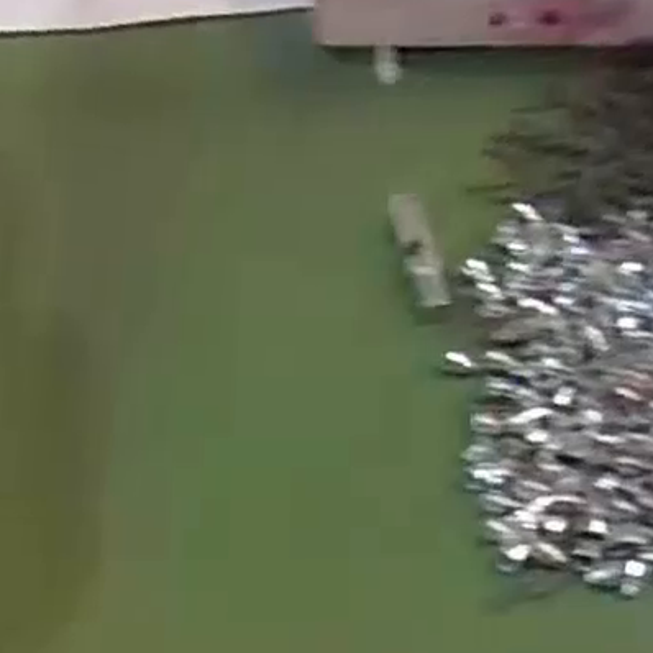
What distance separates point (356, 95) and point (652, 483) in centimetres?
19.4

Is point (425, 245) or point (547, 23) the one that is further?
point (547, 23)

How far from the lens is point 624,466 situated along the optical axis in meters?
0.367

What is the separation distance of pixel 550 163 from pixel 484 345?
0.085 meters

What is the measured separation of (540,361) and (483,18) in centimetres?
15.3

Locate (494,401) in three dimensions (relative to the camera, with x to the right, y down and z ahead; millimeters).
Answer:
(56, 25, 381)

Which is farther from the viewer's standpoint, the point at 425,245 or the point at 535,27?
the point at 535,27

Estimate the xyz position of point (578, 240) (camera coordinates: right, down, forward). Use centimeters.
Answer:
(9.0, -3.1, 41.4)

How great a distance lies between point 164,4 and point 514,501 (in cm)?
27.2

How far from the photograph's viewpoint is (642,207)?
0.421 meters

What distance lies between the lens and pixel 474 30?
1.523ft

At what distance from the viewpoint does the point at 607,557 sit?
0.350 meters

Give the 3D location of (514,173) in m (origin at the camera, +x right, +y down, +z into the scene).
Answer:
(0.071, -0.058, 0.437)

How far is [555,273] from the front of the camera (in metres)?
0.407

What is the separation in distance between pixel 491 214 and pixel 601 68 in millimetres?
85

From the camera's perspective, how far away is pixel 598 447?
37.1cm

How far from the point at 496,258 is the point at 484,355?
0.133 feet

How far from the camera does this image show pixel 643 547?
1.152 feet

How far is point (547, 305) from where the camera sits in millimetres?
400

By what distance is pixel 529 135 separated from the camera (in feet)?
1.458
